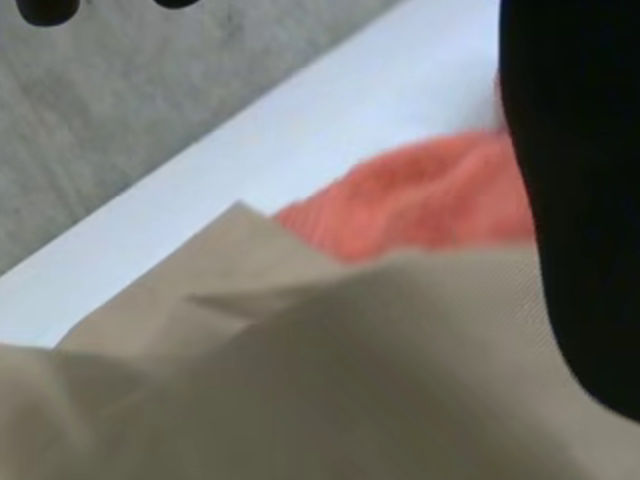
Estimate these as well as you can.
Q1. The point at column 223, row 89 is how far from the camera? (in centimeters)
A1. The camera is separated from the point at column 223, row 89 by 73.8 cm.

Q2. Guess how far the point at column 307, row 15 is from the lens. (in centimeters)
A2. The range from the camera to the point at column 307, row 15 is 78.2 cm.

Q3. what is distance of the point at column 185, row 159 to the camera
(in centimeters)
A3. The depth of the point at column 185, row 159 is 70.2 cm.

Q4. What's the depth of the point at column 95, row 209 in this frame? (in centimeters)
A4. Relative to the camera, the point at column 95, row 209 sits at a depth of 67.8 cm.

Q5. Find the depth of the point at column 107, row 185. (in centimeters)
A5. The range from the camera to the point at column 107, row 185 is 68.2 cm.

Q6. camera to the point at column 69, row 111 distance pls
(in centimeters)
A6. From the lens, the point at column 69, row 111 is about 65.3 cm away.

